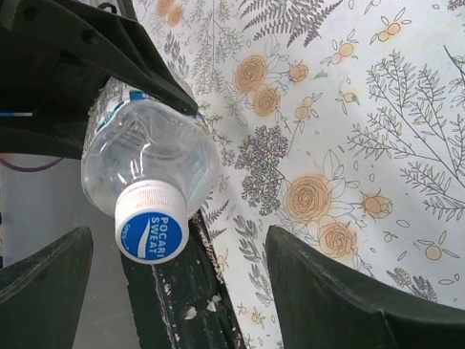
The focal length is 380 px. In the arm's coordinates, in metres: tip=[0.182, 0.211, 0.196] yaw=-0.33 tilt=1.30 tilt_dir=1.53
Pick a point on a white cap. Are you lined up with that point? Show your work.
White cap: at (151, 227)
Spot straight below the gripper: (179, 234)
Offset right in the image ≈ -0.004 m
Offset up in the image ≈ 0.003 m
Image right, in the arm's axes = (cos(yaw), sin(yaw)) = (cos(-0.33), sin(-0.33)) = (0.946, -0.324)
Image up, in the arm's axes = (-sin(yaw), cos(yaw)) = (0.324, 0.946)
Move = offset right * image right + offset up * image up = -0.004 * (0.946, -0.324) + 0.003 * (0.324, 0.946) = (-0.003, 0.004) m
Target = tip + move = (0.182, 0.211) + (-0.003, 0.004) = (0.179, 0.215) m
Length of the move = sqrt((-0.003)^2 + 0.004^2) = 0.005 m
Lined up (within 0.02 m)? 0.005 < 0.02, so yes
